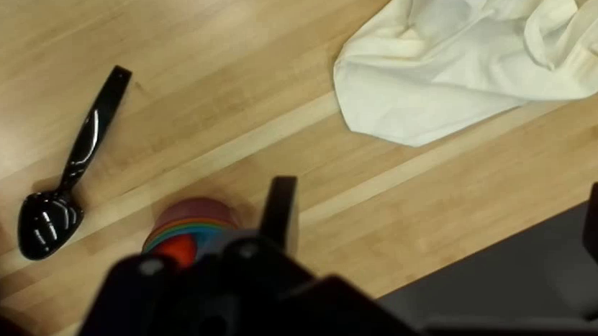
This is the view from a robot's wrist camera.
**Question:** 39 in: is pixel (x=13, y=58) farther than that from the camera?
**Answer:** No.

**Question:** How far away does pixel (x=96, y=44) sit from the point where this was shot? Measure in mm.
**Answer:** ~496 mm.

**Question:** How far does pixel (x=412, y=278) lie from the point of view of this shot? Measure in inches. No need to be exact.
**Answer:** ~29 in.

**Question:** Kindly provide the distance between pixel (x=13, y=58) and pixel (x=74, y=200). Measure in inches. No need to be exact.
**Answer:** ~6 in.

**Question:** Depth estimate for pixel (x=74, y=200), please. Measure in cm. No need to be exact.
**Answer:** ~56 cm.

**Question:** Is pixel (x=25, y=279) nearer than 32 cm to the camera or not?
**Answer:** No.

